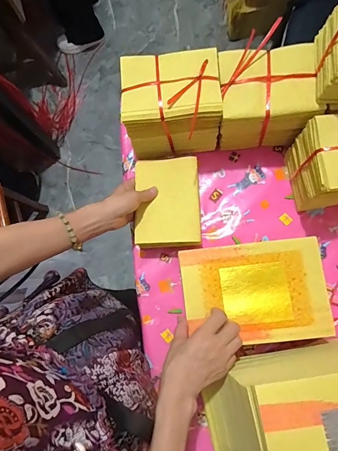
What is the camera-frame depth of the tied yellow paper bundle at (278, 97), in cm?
56.7
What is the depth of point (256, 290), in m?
0.509
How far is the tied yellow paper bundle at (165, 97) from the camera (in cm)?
56.8
